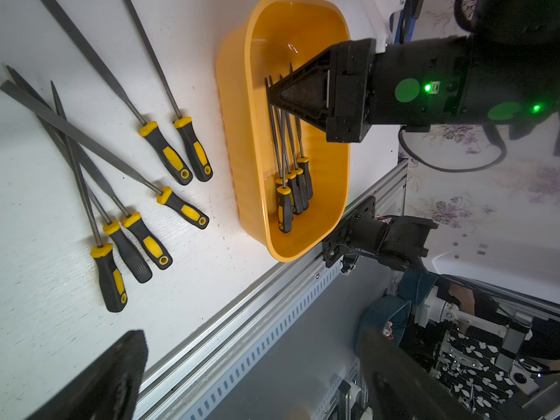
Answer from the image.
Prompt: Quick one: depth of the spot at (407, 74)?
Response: 7.2 inches.

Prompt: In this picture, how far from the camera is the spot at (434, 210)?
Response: 28.6 inches.

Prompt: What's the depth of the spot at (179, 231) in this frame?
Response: 9.4 inches.

